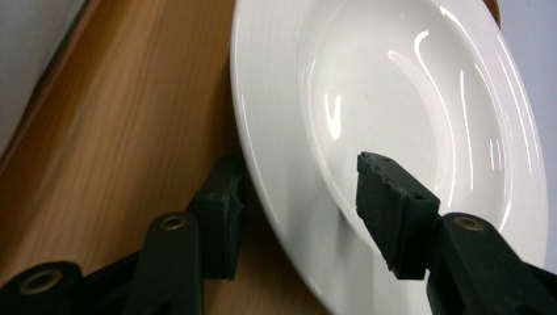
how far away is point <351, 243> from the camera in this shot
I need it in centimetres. 9.8 centimetres
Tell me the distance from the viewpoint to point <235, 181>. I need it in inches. 3.2 inches
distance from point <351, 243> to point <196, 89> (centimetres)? 8.3 centimetres
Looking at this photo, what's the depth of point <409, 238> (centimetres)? 7.2 centimetres
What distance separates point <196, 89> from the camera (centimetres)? 11.4 centimetres
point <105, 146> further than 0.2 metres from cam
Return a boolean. False
